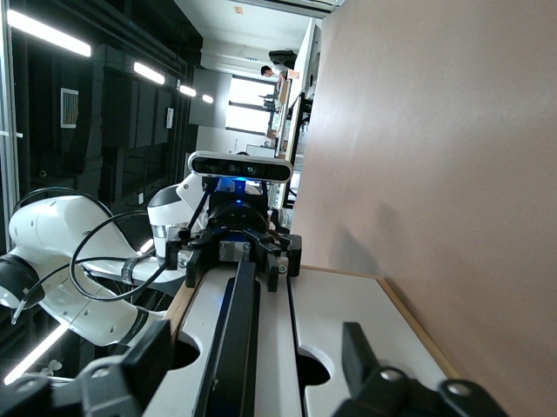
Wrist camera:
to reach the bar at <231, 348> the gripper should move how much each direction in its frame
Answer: It's 0.013 m left, 0.007 m down and 0.003 m back.
